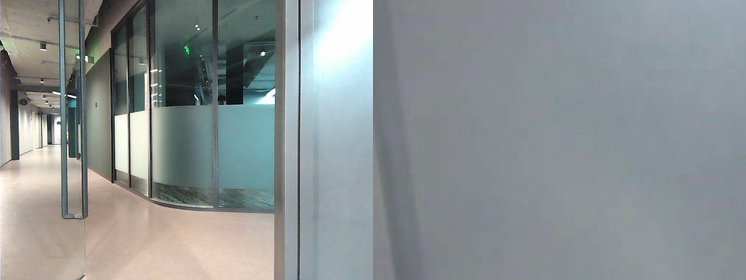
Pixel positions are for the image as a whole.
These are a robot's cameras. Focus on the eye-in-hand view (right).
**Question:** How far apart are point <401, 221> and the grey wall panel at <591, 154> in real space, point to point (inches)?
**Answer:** 4.3

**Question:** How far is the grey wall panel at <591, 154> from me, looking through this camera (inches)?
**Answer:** 13.6

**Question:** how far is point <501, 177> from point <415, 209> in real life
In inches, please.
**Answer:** 2.0

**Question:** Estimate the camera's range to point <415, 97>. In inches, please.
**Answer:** 13.3

